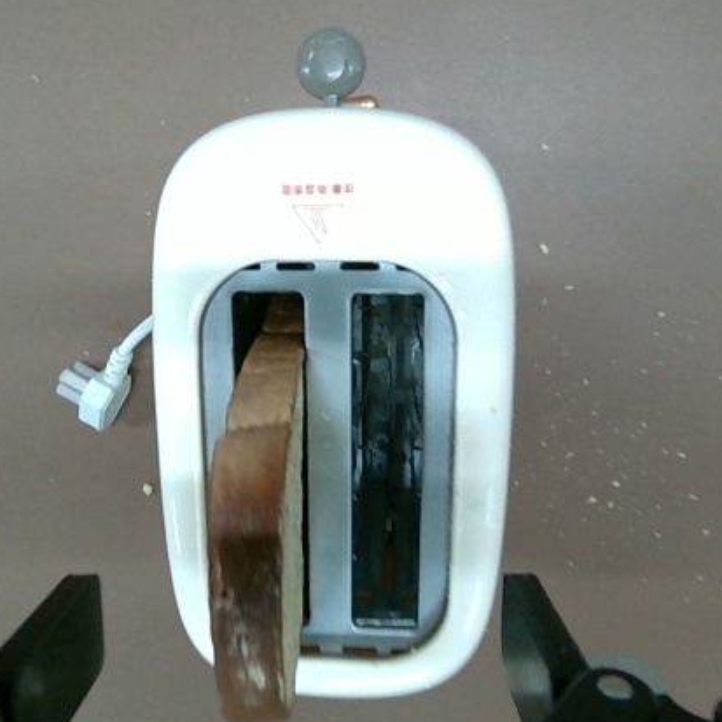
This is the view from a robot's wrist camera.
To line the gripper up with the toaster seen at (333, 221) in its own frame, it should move 1 centimetre to the right and 9 centimetres up.
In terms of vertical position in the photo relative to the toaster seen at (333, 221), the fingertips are further down.
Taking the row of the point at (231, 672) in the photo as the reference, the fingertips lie above it.
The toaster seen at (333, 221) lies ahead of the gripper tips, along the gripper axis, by 7 centimetres.
